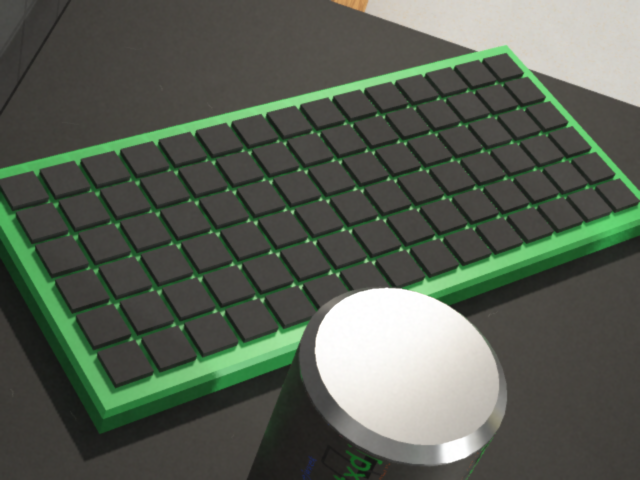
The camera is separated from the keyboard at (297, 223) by 0.58 m.
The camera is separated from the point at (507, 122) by 0.66 m.
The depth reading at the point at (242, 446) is 0.51 m.
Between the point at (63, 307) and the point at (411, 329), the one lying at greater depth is the point at (63, 307).
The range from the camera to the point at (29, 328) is 0.53 m.
